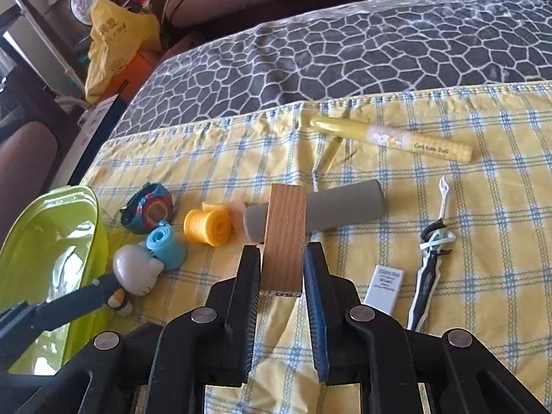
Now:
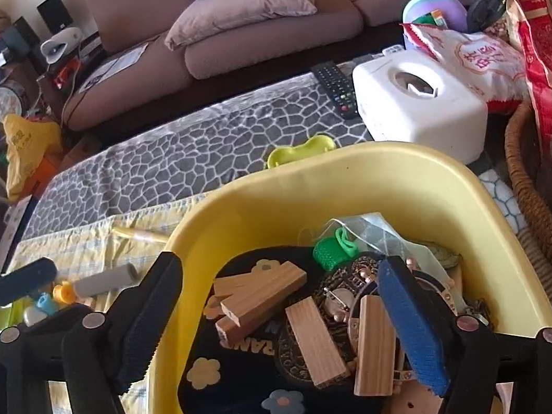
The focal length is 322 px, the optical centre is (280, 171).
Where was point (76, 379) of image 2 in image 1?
on the gripper
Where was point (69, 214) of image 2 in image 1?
[198, 102]
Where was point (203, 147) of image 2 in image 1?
[431, 32]
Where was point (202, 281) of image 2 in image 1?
out of view
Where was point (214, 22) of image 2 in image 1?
out of view
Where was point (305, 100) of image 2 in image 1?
[543, 11]
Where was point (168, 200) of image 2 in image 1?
[405, 88]
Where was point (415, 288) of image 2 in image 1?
on the gripper
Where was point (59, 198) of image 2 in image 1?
[176, 83]
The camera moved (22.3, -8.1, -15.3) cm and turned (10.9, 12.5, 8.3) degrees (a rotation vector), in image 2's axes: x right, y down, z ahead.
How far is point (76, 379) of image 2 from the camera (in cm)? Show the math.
Same point in image 1: it moves with the camera, so can't triangulate
Estimated depth: about 5.0 cm
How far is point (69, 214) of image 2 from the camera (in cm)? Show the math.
Same point in image 1: (198, 102)
Lens distortion: too large to triangulate
Estimated depth: about 54.8 cm
